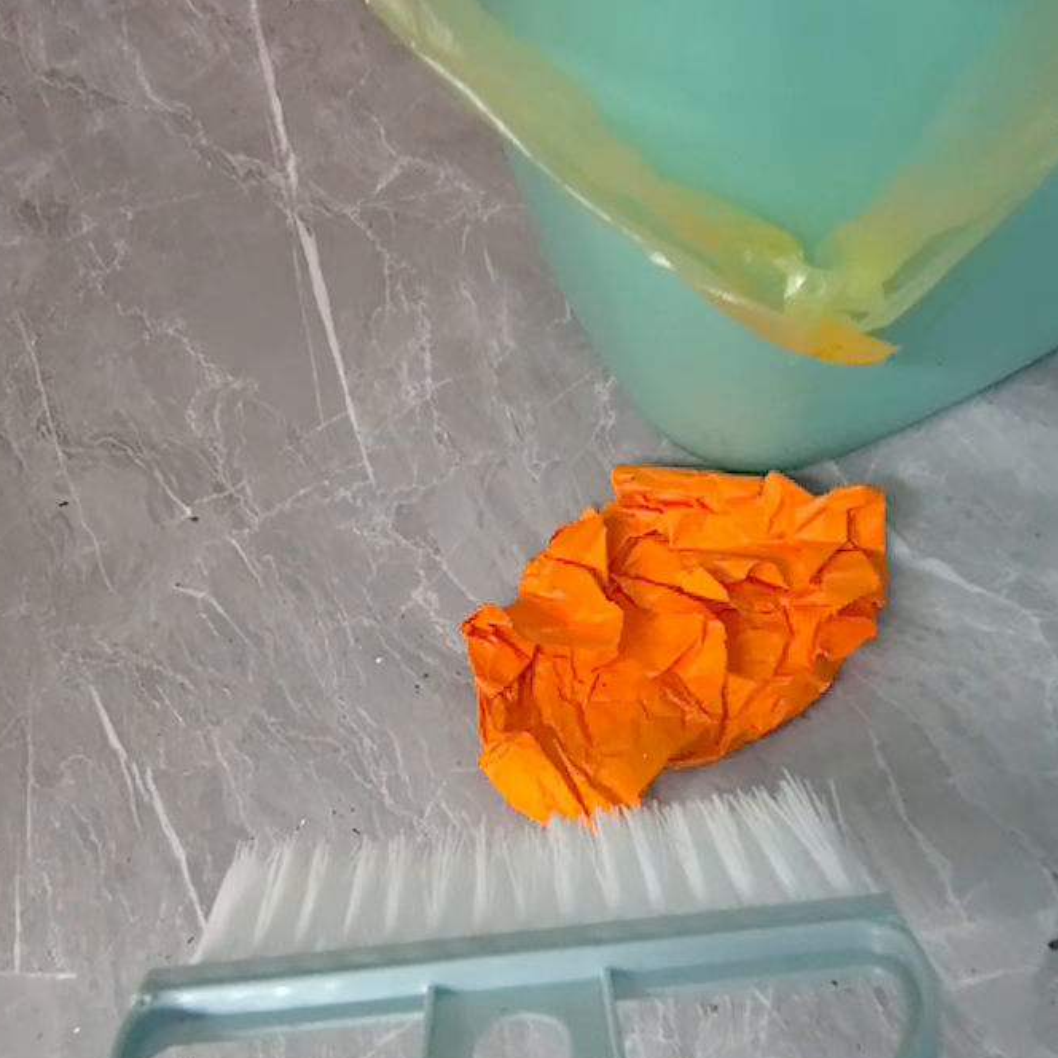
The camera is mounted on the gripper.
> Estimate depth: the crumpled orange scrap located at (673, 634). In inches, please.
11.6 in.
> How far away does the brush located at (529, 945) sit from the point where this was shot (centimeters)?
13.3 cm.
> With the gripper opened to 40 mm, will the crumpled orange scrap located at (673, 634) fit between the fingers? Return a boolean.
False
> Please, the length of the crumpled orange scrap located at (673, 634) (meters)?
0.117 m.
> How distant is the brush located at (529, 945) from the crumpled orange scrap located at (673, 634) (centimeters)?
17.1 cm.
